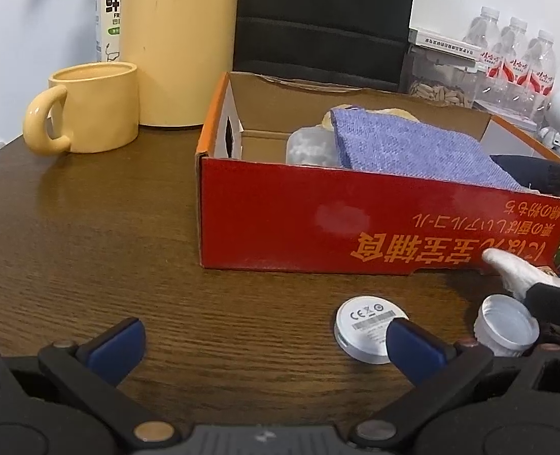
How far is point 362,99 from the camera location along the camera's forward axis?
383 mm

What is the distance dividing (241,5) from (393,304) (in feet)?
1.482

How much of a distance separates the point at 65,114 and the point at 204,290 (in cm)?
23.7

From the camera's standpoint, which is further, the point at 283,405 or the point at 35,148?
the point at 35,148

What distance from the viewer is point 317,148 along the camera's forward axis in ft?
0.899

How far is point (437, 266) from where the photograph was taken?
22.6 cm

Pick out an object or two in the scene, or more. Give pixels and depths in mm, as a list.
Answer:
- wooden table [66,244]: 217 mm

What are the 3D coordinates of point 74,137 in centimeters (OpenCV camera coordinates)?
(-19.7, -8.7, 31.9)

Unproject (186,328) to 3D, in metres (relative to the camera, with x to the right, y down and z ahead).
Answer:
(-0.045, 0.049, 0.176)

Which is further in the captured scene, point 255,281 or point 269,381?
point 255,281

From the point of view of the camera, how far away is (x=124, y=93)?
328mm

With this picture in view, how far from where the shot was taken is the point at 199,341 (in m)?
0.171

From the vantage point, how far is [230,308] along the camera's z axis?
0.192 metres

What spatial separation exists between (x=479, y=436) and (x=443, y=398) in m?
0.016

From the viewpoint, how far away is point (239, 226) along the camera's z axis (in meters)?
0.197

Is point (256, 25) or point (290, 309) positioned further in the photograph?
point (256, 25)

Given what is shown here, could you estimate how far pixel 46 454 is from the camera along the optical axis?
4.5 cm

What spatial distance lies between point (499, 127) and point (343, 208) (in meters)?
0.317
